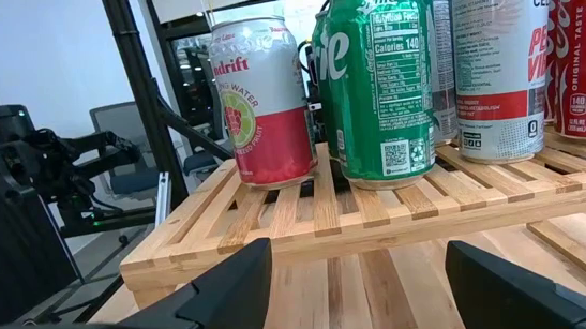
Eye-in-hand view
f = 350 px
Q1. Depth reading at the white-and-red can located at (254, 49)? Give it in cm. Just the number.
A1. 23.6

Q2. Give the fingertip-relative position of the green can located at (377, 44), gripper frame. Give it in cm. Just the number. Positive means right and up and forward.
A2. [1.3, 6.6, 11.7]

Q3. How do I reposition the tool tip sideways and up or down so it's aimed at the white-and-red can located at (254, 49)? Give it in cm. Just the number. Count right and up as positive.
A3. [-6.6, 6.4]

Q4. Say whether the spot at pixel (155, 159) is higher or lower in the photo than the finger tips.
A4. higher

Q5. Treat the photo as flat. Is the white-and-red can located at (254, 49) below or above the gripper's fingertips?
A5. above

